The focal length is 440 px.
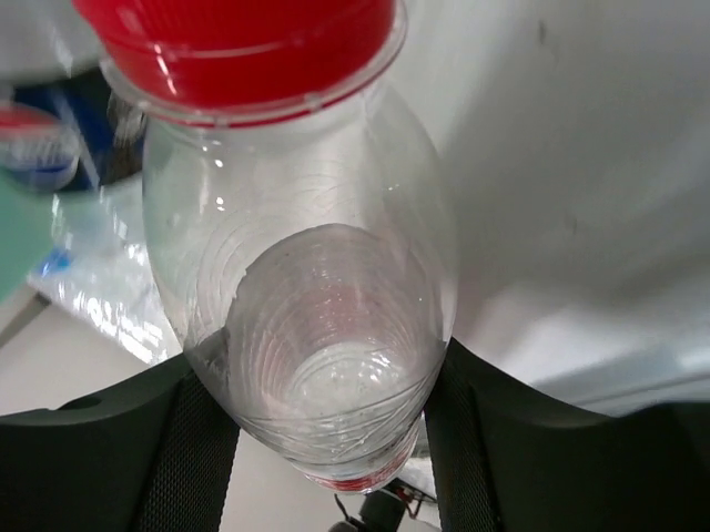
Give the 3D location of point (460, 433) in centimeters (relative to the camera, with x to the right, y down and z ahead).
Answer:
(2.0, 3.1, 8.2)

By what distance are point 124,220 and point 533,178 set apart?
0.129 meters

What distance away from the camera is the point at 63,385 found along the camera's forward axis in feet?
3.011

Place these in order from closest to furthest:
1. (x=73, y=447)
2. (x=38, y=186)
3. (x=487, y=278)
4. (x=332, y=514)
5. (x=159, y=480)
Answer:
(x=73, y=447) → (x=159, y=480) → (x=38, y=186) → (x=487, y=278) → (x=332, y=514)

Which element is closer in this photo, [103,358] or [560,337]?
[560,337]

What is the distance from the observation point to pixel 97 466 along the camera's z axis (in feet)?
0.186

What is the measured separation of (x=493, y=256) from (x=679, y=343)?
61 millimetres

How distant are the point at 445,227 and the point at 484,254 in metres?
0.016

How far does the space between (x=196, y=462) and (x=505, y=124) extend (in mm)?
102

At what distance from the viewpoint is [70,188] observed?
4.95 inches

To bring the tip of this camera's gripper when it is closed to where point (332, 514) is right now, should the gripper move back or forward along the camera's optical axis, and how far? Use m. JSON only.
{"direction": "forward", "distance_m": 0.790}

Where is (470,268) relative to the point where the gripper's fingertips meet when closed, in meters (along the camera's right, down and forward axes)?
(0.047, -0.018, 0.002)

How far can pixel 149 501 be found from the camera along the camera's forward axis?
2.80 inches

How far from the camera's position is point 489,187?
119 millimetres

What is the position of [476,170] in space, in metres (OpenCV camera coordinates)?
(0.032, -0.028, 0.116)

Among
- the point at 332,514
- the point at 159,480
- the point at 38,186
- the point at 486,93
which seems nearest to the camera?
the point at 159,480

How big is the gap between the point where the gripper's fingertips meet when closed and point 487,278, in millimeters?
54

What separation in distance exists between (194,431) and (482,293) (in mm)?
110

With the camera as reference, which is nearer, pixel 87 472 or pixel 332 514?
pixel 87 472

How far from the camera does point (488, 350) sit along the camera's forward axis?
0.635 feet

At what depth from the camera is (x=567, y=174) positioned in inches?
4.08

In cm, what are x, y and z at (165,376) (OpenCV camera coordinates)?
(-4.0, 2.2, 9.1)

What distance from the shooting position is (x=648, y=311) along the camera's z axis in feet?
0.417

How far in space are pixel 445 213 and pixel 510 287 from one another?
38mm

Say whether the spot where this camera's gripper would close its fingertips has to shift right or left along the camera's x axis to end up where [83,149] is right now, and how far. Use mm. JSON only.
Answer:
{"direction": "left", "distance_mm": 67}

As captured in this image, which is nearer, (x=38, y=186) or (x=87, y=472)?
(x=87, y=472)

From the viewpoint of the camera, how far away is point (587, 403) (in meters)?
0.189
